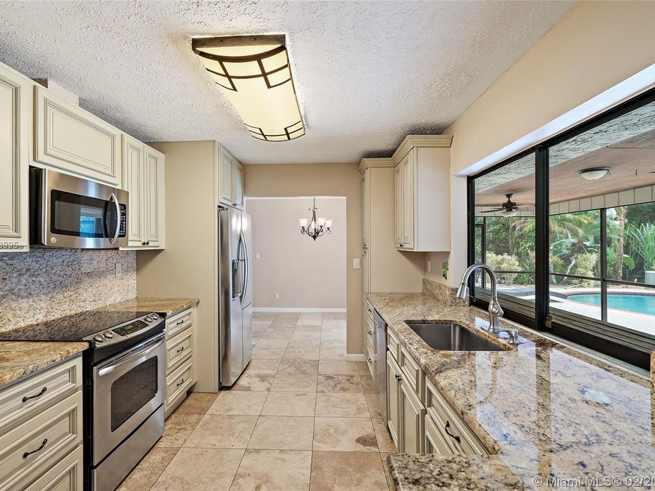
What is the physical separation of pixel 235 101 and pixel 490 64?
4.74 ft

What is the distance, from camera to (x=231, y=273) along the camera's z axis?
319 cm

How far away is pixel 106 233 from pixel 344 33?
1.87 m

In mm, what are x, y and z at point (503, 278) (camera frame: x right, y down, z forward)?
(1359, 257, 2667)

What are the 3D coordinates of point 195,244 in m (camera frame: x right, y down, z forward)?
(-1.23, -0.01, 3.08)

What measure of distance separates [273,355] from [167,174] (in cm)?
243

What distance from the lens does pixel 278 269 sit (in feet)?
22.2

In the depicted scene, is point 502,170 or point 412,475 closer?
point 412,475

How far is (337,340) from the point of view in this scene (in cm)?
480

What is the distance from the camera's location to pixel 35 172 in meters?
1.64

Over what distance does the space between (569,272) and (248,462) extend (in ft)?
7.30

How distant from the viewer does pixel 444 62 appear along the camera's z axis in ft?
5.99

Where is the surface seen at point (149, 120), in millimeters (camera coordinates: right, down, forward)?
(-1396, -981, 2581)

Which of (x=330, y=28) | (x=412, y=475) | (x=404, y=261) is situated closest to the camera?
(x=412, y=475)

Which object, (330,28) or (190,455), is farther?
(190,455)

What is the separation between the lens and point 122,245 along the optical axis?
2370 millimetres

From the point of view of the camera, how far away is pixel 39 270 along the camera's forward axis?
2090mm

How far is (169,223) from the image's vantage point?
122 inches

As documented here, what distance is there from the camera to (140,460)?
6.90ft

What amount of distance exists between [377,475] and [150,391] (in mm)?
1553

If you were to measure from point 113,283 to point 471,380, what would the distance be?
112 inches

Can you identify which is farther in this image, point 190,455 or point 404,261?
point 404,261

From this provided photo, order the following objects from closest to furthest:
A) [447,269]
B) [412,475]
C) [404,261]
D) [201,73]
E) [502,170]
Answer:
[412,475]
[201,73]
[502,170]
[447,269]
[404,261]
